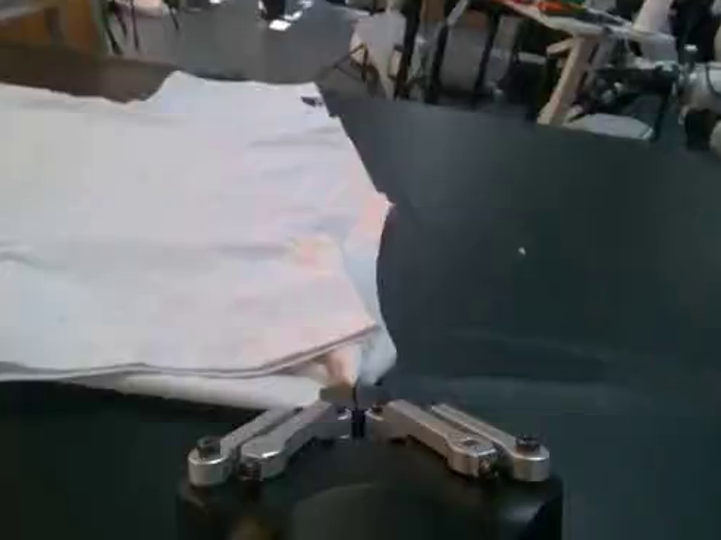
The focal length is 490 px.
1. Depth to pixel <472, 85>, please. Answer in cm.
372.6 cm
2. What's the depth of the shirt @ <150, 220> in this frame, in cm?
32.7 cm
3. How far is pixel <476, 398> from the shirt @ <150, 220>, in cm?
23.9 cm
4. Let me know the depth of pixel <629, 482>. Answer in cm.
23.0 cm
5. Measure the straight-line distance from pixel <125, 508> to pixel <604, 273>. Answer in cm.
34.8 cm
